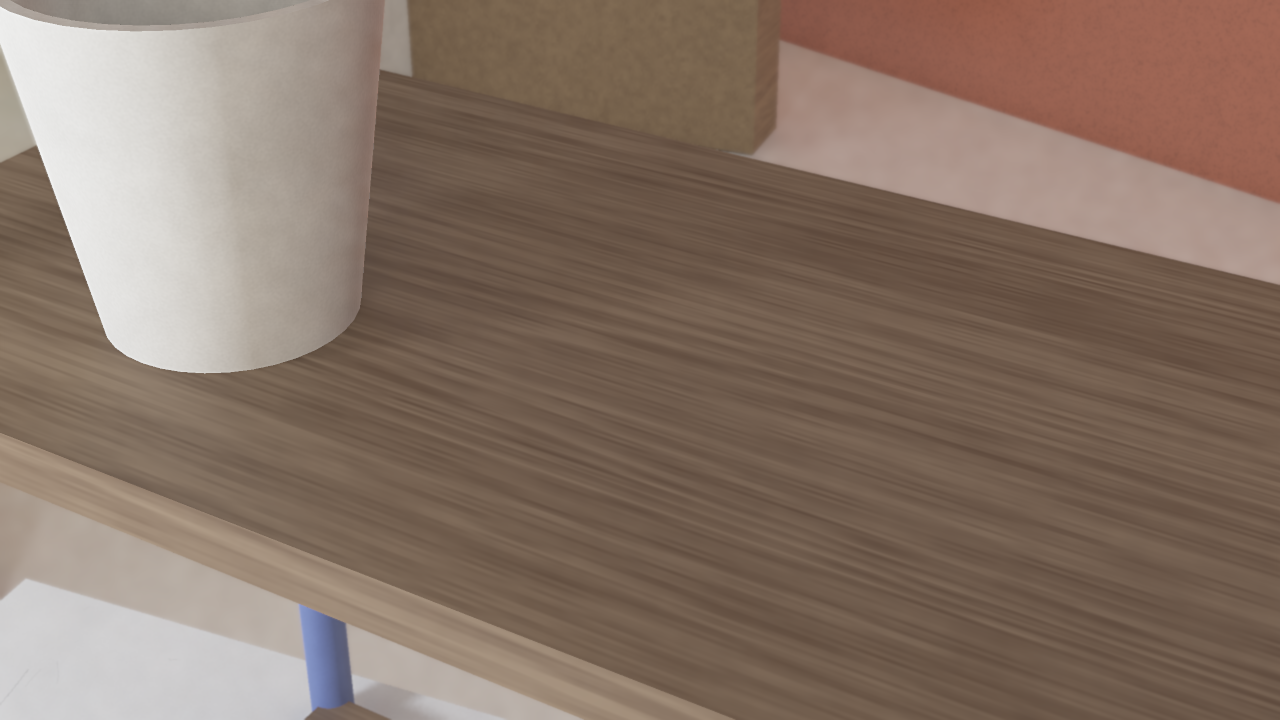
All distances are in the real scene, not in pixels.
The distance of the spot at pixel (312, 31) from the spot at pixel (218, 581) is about 60.7 inches.
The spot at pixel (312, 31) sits 13.9 inches from the camera.
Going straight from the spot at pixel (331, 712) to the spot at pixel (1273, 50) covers 82.1 inches.
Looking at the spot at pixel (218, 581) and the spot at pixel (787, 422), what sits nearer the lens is the spot at pixel (787, 422).
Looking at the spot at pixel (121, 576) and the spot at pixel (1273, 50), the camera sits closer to the spot at pixel (121, 576).
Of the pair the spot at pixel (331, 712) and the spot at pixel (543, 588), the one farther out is the spot at pixel (331, 712).
